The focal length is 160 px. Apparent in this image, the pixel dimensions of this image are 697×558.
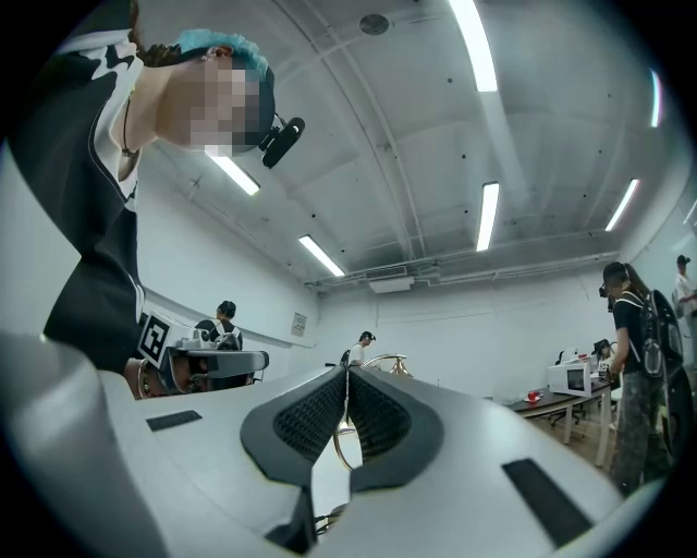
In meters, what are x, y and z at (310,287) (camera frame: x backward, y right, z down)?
(-4.376, -1.024, 0.128)

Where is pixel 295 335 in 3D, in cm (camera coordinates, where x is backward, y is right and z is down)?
(-378.4, -128.5, 127.2)

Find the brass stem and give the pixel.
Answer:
[400, 363]

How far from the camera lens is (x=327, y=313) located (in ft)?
14.850

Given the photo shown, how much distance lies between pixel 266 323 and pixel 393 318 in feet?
9.037

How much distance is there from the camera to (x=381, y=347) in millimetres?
3476

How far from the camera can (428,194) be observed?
2298mm

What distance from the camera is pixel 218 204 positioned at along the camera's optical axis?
7.584ft

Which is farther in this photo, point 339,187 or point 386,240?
point 386,240

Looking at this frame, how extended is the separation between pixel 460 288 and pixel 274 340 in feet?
13.622

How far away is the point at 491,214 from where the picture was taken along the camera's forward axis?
5.121 ft

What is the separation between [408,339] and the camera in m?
3.276

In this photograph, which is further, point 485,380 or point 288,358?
point 288,358

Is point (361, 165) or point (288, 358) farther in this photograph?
point (288, 358)

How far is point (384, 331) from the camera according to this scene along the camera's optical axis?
3.586 meters

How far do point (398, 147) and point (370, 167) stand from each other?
45.0 cm

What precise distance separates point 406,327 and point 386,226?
84.49 inches

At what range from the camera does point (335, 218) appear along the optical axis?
109.40 inches
